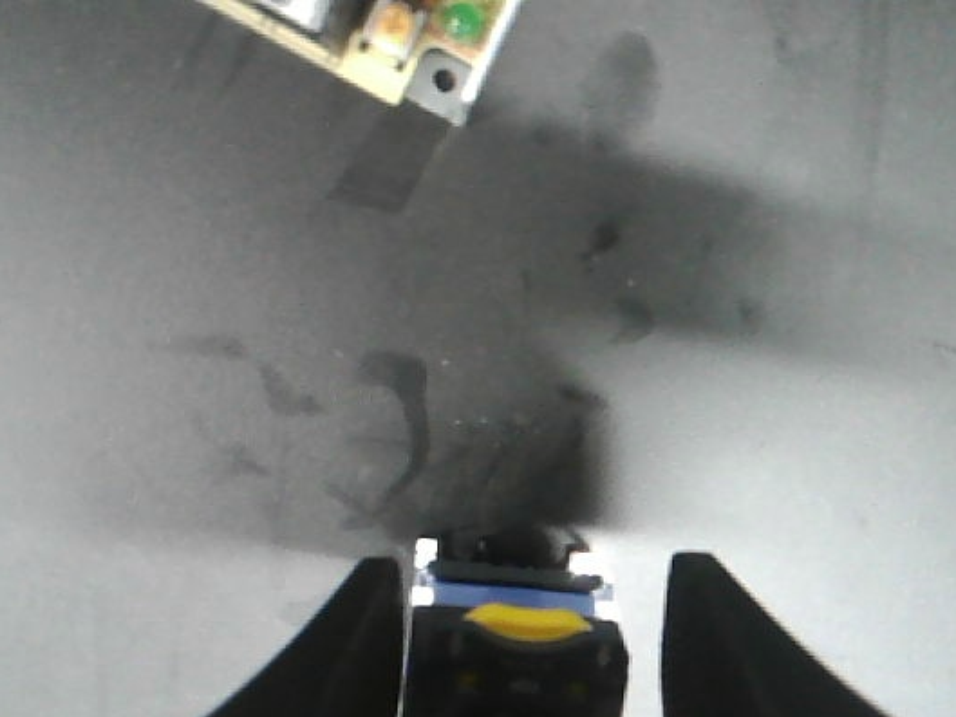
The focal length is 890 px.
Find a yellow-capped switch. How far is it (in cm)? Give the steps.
Location: (510, 622)
Edges: (465, 618), (591, 629)
Size in the image = √((591 − 465)² + (629 − 618)²) = 126 px
Actual size ≈ 1.7 cm
Distance = focal length × actual size ÷ size in the image = 890 × 1.7 ÷ 126 = 12.0 cm
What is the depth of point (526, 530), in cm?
14.9
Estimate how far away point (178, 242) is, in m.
0.133
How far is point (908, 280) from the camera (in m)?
0.148
